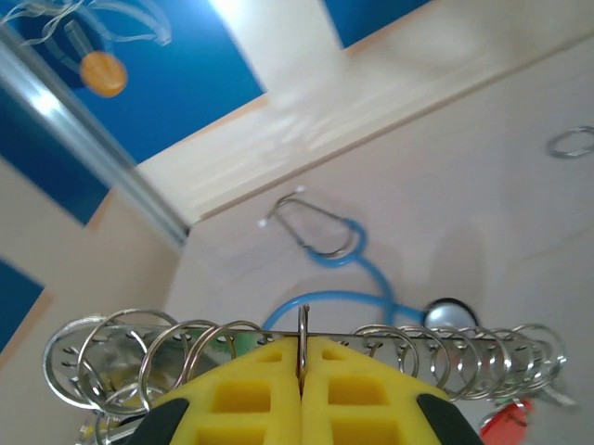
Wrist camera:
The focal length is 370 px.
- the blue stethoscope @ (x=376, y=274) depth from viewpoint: 14.0 in
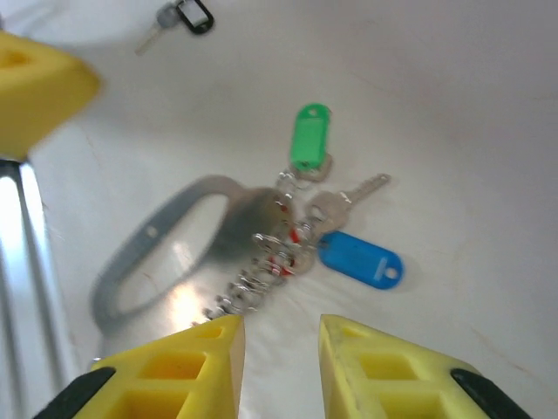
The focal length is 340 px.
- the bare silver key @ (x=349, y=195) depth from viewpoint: 8.1 in
